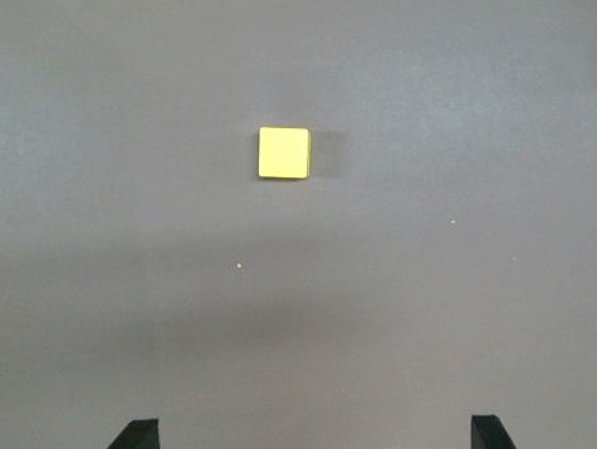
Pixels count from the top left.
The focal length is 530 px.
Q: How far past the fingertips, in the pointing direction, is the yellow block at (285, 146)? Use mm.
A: 395
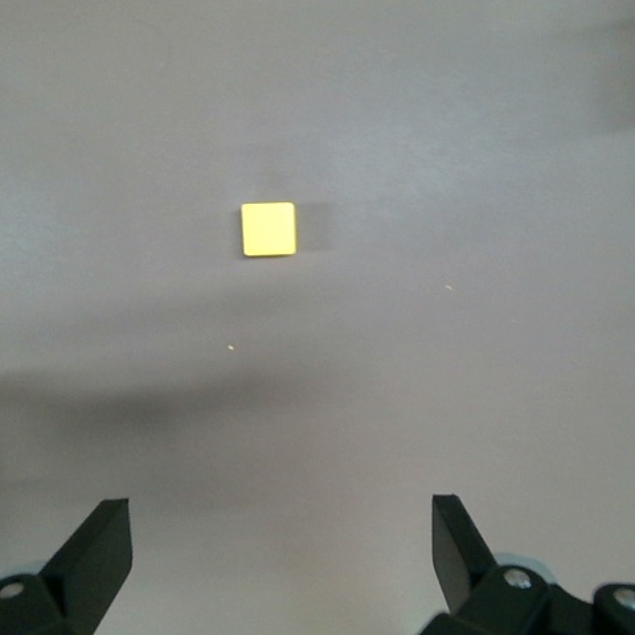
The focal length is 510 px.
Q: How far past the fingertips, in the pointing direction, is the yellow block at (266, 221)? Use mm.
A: 355
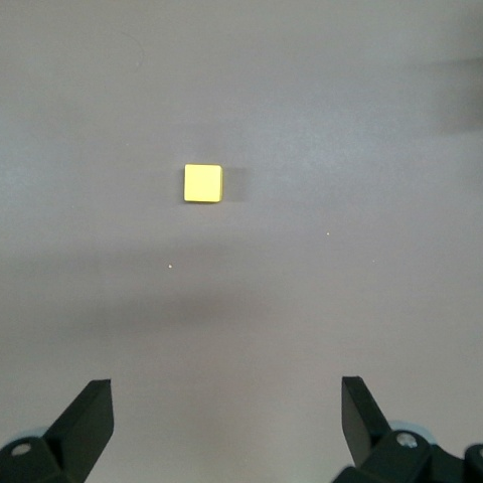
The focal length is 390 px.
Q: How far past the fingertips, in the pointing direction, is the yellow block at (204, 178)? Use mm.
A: 394
